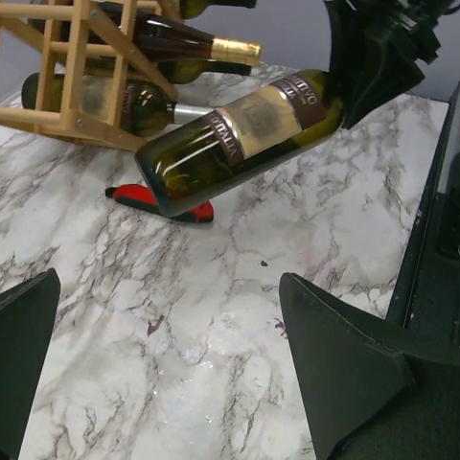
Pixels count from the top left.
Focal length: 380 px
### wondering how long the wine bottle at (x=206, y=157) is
Somewhere around 0.204 m.

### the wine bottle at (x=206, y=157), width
0.069 m

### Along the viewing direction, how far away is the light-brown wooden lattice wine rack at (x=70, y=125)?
The camera is 0.366 m from the light-brown wooden lattice wine rack at (x=70, y=125).

